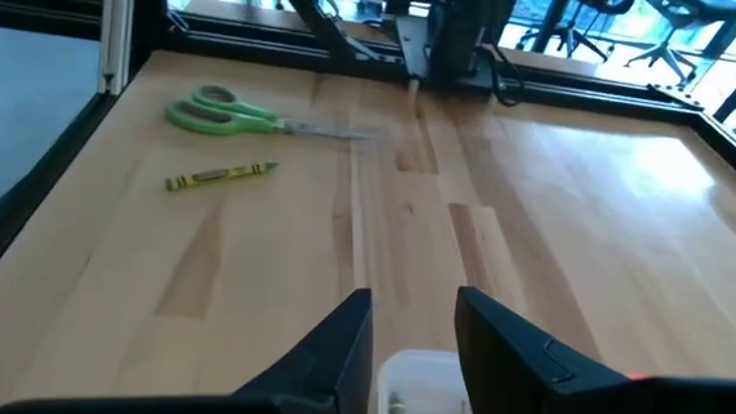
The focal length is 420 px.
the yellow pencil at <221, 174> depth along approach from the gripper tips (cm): 24.1
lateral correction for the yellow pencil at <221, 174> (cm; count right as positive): -13.6
